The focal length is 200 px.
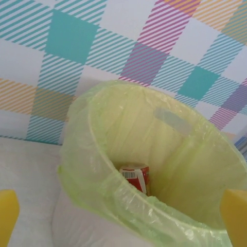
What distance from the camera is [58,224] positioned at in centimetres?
36.1

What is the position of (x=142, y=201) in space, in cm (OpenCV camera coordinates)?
(1.8, 7.1, 18.6)

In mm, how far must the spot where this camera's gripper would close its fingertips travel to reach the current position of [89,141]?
125

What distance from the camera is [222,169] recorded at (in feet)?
1.139

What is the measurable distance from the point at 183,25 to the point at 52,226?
0.501 meters

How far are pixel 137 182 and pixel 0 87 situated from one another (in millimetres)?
367

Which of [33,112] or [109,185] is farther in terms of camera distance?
[33,112]

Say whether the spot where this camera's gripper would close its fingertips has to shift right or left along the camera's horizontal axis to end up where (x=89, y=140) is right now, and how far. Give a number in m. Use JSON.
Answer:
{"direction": "left", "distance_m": 0.034}

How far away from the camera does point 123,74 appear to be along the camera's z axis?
485 millimetres

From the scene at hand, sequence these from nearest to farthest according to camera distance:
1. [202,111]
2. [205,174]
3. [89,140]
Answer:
[89,140], [205,174], [202,111]

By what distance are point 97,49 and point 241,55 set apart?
0.367 m

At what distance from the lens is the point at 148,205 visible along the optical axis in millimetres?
185

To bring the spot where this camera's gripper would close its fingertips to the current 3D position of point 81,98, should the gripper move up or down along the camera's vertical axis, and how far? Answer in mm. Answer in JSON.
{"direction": "up", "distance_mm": 69}

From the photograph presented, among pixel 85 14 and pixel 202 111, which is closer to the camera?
pixel 85 14

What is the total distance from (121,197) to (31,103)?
15.37 inches

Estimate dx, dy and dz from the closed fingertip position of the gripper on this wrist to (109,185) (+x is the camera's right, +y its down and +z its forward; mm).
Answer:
(-11, 23, 97)

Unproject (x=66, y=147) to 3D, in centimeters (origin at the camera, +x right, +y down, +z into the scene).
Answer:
(-6.6, 2.8, 22.9)

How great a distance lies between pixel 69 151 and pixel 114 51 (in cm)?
29.3

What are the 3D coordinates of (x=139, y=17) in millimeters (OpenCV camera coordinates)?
(31, -213, 404)

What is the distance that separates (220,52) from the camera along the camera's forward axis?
0.498m

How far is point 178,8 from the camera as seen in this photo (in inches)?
16.06

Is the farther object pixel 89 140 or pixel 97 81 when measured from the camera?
pixel 97 81

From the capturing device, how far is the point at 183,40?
0.457 metres

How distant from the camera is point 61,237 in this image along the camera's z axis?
0.356 m

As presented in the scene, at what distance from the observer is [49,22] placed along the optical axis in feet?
1.234

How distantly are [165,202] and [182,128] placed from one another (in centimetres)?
16.8

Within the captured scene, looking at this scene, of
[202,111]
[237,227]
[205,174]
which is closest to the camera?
[237,227]
